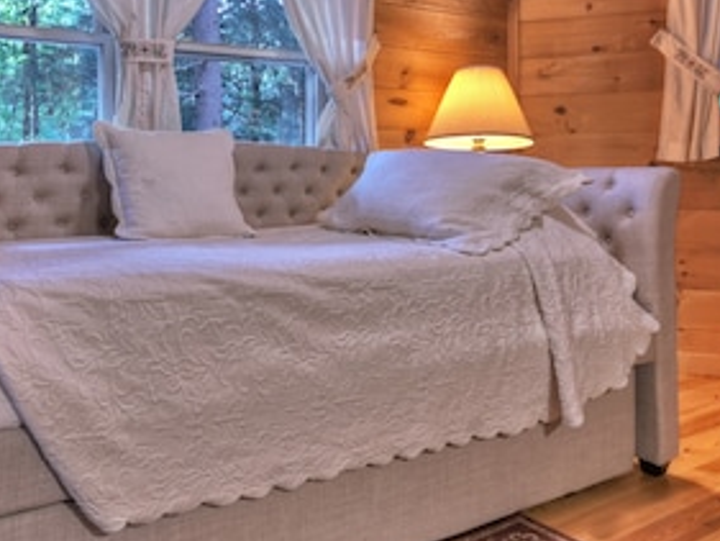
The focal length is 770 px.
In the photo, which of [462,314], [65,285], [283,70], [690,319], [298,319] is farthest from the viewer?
[690,319]

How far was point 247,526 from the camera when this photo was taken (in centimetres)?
150

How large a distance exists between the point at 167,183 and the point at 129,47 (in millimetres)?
568

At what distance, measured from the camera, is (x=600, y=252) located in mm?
2210

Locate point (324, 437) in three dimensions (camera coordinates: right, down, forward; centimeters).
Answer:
(-8, 32, 157)

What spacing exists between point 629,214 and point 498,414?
78 centimetres

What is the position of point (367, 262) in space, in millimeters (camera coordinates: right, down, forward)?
(8, -23, 1744)

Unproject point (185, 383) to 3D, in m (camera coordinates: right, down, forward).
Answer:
(-0.32, 0.20, 1.37)

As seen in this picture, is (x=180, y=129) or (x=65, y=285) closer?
(x=65, y=285)

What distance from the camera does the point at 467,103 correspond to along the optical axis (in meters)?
3.30

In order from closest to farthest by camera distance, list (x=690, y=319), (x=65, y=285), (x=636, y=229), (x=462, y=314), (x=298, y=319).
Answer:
(x=65, y=285) < (x=298, y=319) < (x=462, y=314) < (x=636, y=229) < (x=690, y=319)

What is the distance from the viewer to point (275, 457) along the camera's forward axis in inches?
58.9

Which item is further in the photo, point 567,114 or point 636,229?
point 567,114

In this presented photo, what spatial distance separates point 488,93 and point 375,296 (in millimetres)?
1876

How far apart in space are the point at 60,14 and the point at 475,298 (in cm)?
165

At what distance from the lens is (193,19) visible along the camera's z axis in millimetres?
2753

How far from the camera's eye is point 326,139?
3.14 m

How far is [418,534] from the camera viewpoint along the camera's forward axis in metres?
1.82

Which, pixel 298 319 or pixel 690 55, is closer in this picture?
pixel 298 319

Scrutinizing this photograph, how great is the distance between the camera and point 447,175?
2.28 metres

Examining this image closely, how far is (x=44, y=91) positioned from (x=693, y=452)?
237 centimetres

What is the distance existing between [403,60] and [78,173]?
1.73 metres

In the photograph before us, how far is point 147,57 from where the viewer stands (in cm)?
247
